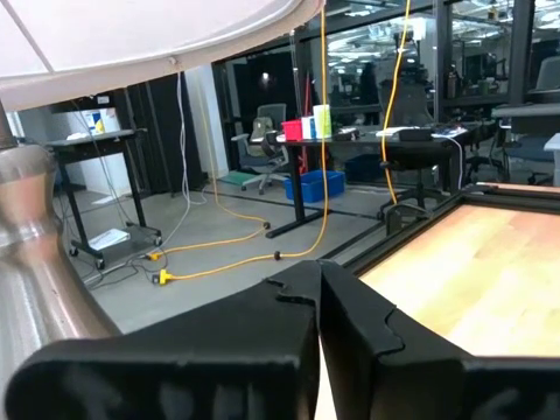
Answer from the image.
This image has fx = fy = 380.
How far away does the spot at <163, 211> sit from the point where this was shot?
Options: 4.29 m | 2.67 m | 1.66 m
Answer: 4.29 m
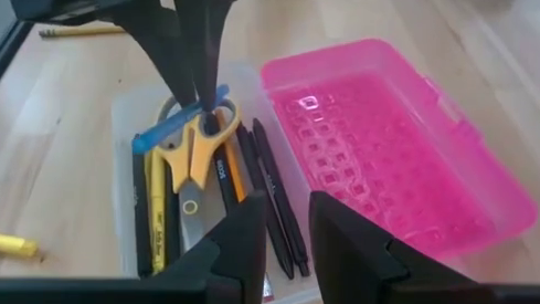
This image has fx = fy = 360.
How far away does the spot at <180, 97> sit from the point where this was shot?
Options: 0.03 m | 0.22 m | 0.06 m | 0.12 m
Answer: 0.22 m
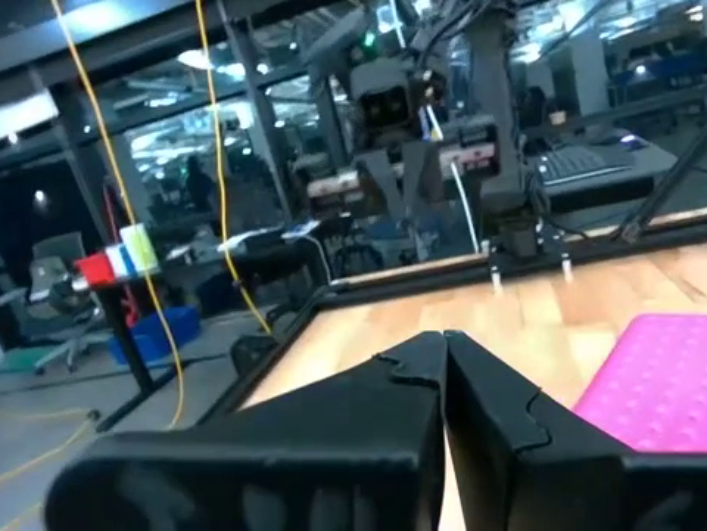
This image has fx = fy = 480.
How far away does the spot at <569, 75> sit from the point where this was shot?
Options: 1.78 m | 2.98 m
Answer: 2.98 m
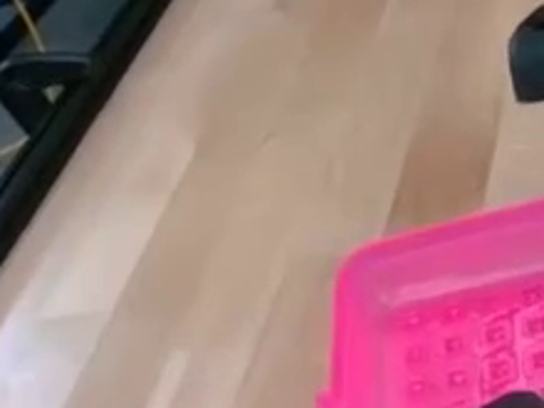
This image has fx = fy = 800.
How far away does the spot at <147, 80> sit from the point where this was shot?
Options: 0.59 m | 1.51 m | 0.37 m | 0.94 m
Answer: 0.59 m
